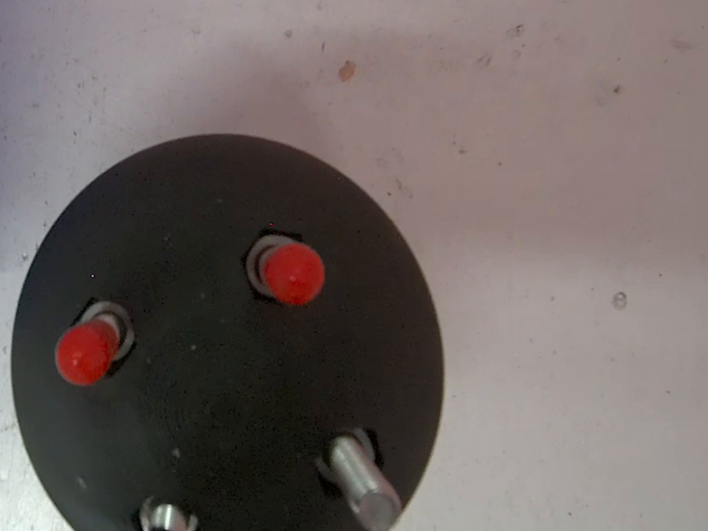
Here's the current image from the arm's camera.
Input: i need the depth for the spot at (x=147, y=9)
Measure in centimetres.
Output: Roughly 22.6 centimetres
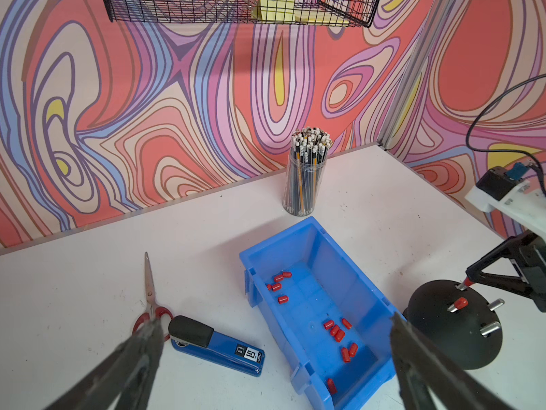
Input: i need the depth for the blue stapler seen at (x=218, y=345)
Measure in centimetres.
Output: Roughly 33.5 centimetres
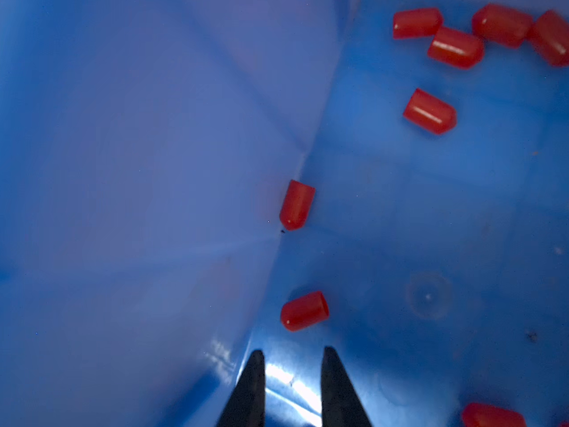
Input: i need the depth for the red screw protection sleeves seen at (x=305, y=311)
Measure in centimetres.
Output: Roughly 12.2 centimetres
